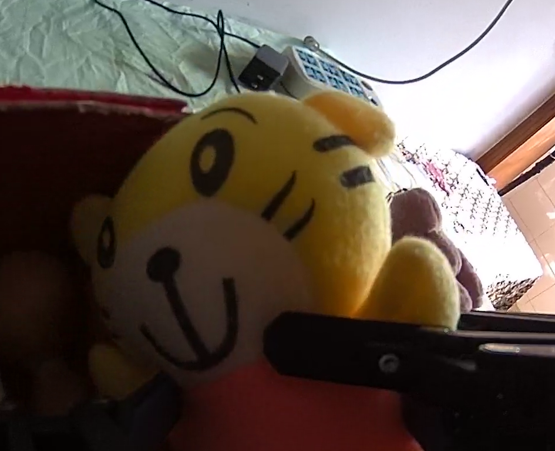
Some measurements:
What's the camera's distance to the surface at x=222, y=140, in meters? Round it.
Depth: 0.15 meters.

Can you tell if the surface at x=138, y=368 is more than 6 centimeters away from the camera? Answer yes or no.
yes

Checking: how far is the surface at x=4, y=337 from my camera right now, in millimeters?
Close to 163 millimeters.

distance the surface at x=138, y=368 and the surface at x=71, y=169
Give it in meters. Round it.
About 0.09 meters.

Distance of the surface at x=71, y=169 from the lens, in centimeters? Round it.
17 centimeters.

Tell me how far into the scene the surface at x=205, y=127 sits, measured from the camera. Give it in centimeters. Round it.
I'd say 15 centimeters.

